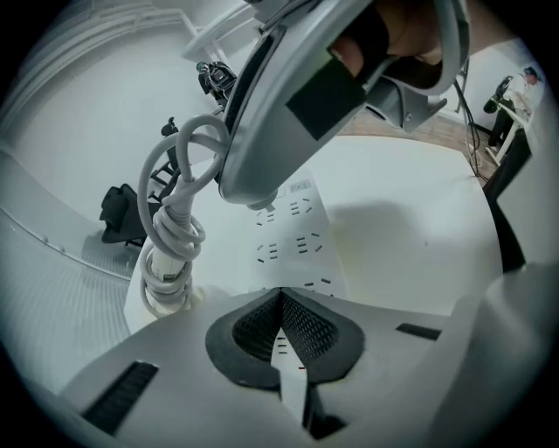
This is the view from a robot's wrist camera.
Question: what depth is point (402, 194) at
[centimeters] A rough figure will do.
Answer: 18

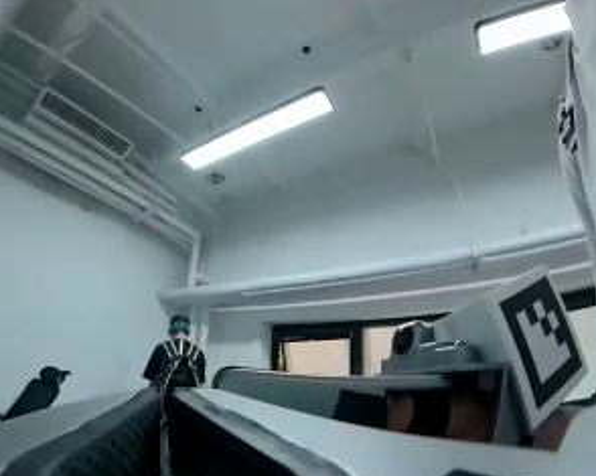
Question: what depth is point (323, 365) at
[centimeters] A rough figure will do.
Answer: 323

